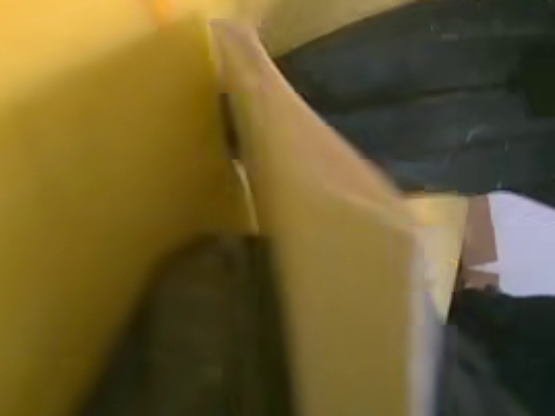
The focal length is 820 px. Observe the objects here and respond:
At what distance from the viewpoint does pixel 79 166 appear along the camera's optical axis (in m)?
0.076

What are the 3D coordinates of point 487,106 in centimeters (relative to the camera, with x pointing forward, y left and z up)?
(13.8, -3.4, 1.7)

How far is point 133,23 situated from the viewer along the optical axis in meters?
0.090

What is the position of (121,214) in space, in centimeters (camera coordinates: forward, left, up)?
(8.1, 1.6, -0.1)

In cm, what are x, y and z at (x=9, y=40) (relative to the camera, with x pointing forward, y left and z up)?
(6.9, 2.3, 1.4)

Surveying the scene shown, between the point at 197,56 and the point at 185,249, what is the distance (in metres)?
0.028

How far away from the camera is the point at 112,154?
8.2 cm

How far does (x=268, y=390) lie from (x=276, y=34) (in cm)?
8.1

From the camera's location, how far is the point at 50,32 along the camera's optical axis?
0.244 feet

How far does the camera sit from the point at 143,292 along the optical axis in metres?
0.081

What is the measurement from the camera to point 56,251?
0.071 metres

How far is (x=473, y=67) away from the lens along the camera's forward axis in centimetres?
13.6

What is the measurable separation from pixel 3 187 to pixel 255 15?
0.071 meters

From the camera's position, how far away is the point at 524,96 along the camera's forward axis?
0.464 feet

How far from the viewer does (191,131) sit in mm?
100
